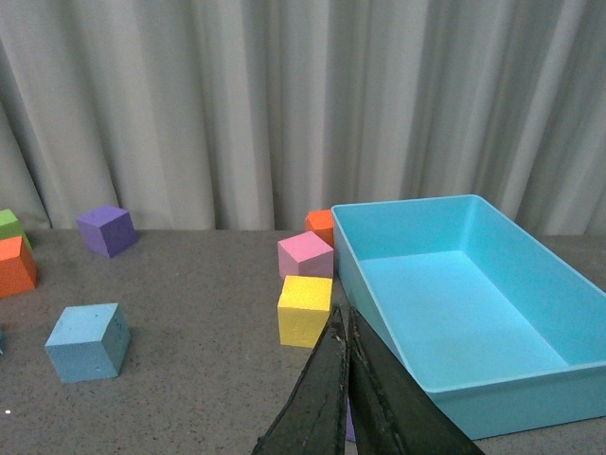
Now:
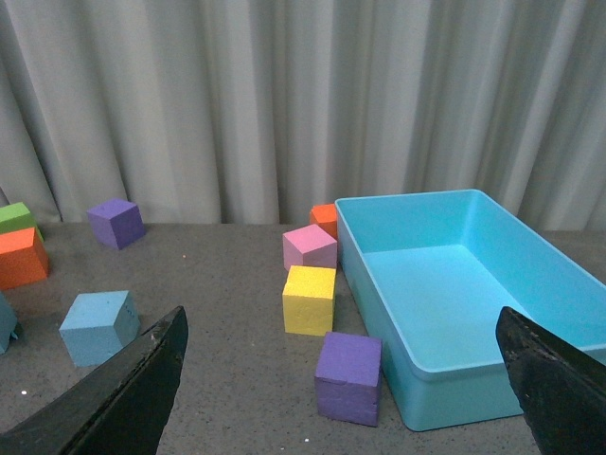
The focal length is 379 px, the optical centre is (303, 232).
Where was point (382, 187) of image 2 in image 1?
[379, 191]
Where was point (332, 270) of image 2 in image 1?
[329, 280]
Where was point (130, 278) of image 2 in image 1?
[121, 287]
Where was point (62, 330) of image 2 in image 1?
[48, 346]
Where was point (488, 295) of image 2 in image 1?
[488, 304]
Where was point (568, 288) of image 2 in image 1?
[571, 298]
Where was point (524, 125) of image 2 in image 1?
[523, 129]
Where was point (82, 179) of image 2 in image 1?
[72, 185]
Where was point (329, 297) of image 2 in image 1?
[326, 308]
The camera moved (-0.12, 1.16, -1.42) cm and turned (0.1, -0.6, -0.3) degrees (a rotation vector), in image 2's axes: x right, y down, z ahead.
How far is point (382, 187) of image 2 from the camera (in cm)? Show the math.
In image 1: (379, 191)
Lens distortion: small
Corrected for the turn = (379, 191) rotated by (-0.1, 0.6, 0.3) degrees = (383, 192)
Shift in y = 192 − 187 = 5 px, too small to triangulate
Depth by eye ≈ 71.0 cm
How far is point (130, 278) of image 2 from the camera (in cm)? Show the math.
In image 1: (121, 287)
Lens distortion: small
Corrected for the turn = (121, 287) rotated by (-0.1, 0.6, 0.3) degrees = (126, 286)
Shift in y = 286 − 278 = 8 px, too small to triangulate
Depth by eye ≈ 58.0 cm
